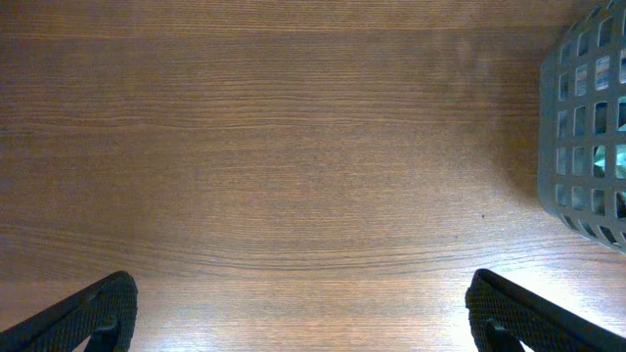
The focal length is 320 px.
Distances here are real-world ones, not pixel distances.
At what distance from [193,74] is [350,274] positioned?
0.287 m

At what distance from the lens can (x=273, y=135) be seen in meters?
0.357

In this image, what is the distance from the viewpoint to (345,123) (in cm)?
35.5

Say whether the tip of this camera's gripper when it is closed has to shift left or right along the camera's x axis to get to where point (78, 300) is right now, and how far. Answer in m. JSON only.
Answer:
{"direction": "left", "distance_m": 0.053}

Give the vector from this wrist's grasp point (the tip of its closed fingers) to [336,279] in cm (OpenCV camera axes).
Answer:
(2.7, 8.3, 26.6)

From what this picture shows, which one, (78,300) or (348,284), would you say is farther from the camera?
(348,284)

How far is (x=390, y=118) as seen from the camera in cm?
35.4

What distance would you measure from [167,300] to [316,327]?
17.5cm

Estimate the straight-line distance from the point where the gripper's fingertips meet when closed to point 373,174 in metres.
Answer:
0.272

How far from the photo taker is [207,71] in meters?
0.355

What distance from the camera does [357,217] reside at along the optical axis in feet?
1.176

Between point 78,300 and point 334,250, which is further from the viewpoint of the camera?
point 334,250

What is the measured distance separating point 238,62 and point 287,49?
2.23 inches

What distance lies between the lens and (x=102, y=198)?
36.3cm

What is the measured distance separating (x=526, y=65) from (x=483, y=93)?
0.187 feet

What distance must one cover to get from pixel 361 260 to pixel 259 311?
0.429 feet

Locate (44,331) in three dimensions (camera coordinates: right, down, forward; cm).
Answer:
(-5.3, 3.0, 6.1)

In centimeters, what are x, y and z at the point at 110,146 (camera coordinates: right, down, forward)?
(-23.4, -3.5, 36.0)

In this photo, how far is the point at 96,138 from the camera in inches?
14.19

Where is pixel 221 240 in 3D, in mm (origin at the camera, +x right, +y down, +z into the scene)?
(-106, 72, 362)

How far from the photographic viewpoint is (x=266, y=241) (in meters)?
0.361

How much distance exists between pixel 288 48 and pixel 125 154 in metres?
0.221

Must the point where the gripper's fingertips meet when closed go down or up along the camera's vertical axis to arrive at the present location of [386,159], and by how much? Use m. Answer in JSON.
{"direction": "up", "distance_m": 0.053}

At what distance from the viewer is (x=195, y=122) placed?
35.8 centimetres
